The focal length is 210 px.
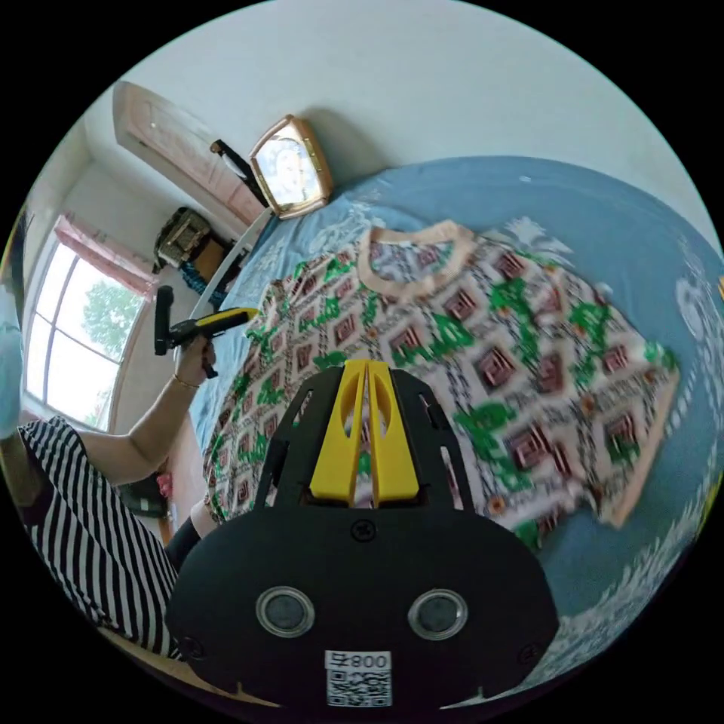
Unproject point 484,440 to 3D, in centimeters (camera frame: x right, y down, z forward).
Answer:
(12.4, 7.2, 18.5)

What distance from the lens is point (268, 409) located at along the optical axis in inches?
15.02

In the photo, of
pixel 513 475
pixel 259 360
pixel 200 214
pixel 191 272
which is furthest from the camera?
pixel 191 272

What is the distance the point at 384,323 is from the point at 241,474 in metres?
0.40

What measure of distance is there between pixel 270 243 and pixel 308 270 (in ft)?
1.71

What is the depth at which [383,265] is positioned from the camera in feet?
1.16

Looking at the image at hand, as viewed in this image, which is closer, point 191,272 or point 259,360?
point 259,360

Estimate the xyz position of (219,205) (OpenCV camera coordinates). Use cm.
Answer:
(-132.3, -152.1, 135.9)

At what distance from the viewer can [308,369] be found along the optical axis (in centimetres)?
35.9

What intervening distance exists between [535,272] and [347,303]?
30.1cm

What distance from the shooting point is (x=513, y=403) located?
180mm

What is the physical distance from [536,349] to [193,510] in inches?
29.14

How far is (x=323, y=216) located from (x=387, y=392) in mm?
731

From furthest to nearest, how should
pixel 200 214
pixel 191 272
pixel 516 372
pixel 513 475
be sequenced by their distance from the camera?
pixel 191 272, pixel 200 214, pixel 516 372, pixel 513 475

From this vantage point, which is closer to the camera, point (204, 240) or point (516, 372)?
point (516, 372)

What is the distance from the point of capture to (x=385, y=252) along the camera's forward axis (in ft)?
1.20

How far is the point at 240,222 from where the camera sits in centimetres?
158.6

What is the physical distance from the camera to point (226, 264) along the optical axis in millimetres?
812

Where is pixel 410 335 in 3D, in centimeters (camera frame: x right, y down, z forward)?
(6.6, -4.3, 27.5)

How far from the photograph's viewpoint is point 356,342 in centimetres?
32.2

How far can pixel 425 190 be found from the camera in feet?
1.23

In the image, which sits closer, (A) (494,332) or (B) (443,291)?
(A) (494,332)

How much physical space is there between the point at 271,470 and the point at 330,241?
1.863ft
